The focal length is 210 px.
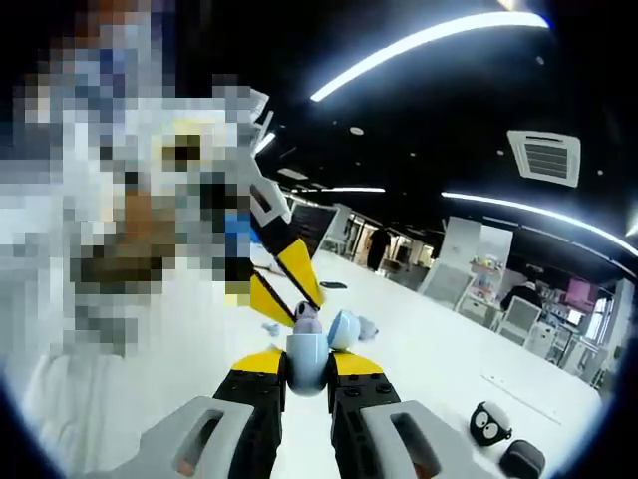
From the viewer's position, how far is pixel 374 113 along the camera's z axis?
231.4cm

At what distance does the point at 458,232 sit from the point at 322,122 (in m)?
4.228

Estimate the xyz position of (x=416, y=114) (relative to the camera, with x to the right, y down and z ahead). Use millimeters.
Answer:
(1305, -1710, 1950)

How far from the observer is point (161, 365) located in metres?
0.152

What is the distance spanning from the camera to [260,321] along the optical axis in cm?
32.9

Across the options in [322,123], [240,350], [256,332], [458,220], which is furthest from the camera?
[458,220]

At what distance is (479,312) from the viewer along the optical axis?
2032 mm

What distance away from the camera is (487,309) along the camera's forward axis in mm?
1973

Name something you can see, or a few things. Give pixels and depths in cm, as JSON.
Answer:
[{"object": "pale blue plastic earbud case", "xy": [307, 361], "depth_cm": 9.2}]

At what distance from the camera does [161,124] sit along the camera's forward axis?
77mm

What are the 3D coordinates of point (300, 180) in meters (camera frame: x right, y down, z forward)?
(-0.281, -2.024, 5.653)

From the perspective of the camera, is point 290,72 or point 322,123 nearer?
point 290,72

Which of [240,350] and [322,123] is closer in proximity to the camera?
[240,350]

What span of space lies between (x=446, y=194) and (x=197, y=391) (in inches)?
183.93

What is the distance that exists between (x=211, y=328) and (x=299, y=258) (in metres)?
0.201

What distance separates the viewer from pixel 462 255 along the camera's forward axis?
13.720 ft

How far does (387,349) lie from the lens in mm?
351

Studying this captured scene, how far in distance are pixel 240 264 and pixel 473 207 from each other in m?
5.168
